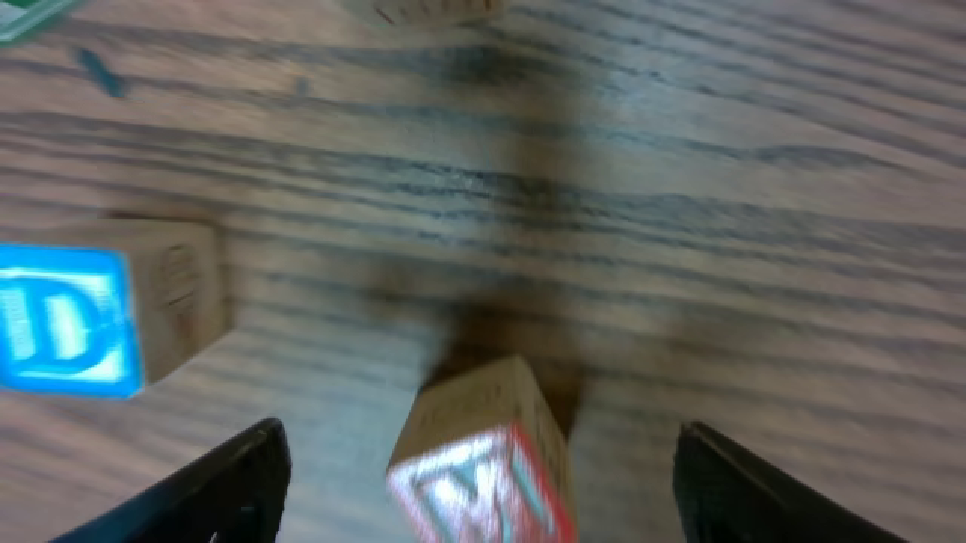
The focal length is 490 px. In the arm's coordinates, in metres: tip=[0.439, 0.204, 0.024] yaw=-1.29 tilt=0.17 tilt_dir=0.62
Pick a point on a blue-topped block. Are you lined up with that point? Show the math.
Blue-topped block: at (68, 337)
Where the gripper would land: (477, 449)
Offset right in the picture ≈ -0.078 m
Offset up in the picture ≈ 0.021 m
Picture right, in the arm's axes = (cos(yaw), sin(yaw)) = (cos(-1.29), sin(-1.29)) = (0.277, -0.961)
Picture up, in the arm's axes = (-sin(yaw), cos(yaw)) = (0.961, 0.277)
Move = offset right * picture right + offset up * picture up = -0.078 * (0.277, -0.961) + 0.021 * (0.961, 0.277) = (-0.001, 0.081) m
New position = tip + move = (0.439, 0.204) + (-0.001, 0.081) = (0.438, 0.285) m
Length of the move = sqrt((-0.001)^2 + 0.081^2) = 0.081 m
Lined up (within 0.02 m)? 0.081 >= 0.02, so no
